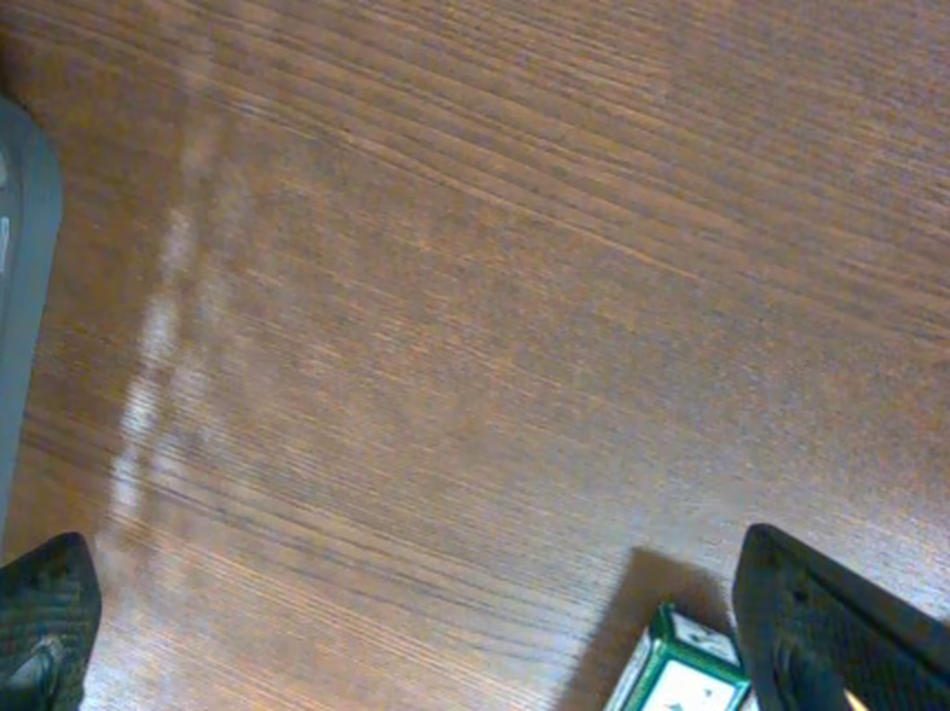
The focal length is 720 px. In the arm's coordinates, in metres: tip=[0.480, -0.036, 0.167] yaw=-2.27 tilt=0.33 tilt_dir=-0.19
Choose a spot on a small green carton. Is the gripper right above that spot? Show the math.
Small green carton: pixel (681, 676)
Where the gripper would land: (496, 329)
Gap right in the image ≈ 0.069 m
Gap up in the image ≈ -0.117 m
Image right, in the arm's axes = (cos(yaw), sin(yaw)) = (cos(-2.27), sin(-2.27)) = (-0.644, -0.765)
Image up, in the arm's axes = (-sin(yaw), cos(yaw)) = (0.765, -0.644)
Move = gap right · image right + gap up · image up = 0.069 · (-0.644, -0.765) + (-0.117) · (0.765, -0.644) = (-0.134, 0.023) m
New position = tip + move = (0.480, -0.036) + (-0.134, 0.023) = (0.346, -0.013) m
Distance to move = √((-0.134)² + 0.023²) = 0.136 m
Lined up (within 0.02 m)? 0.136 ≥ 0.02, so no
